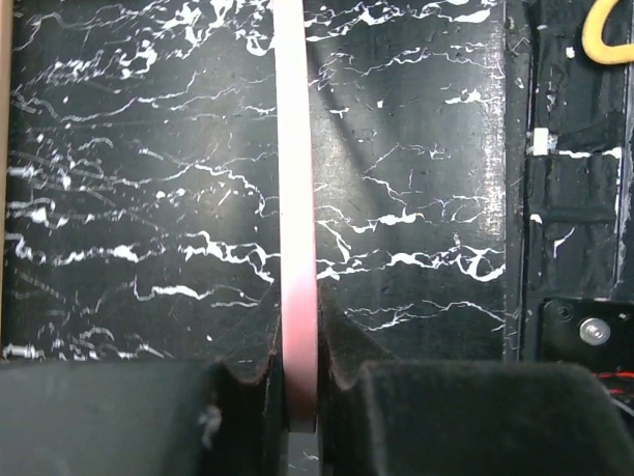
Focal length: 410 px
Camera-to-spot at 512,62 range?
About 0.323 m.
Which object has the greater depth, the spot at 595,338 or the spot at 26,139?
The spot at 26,139.
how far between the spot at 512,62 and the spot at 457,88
About 0.047 m.
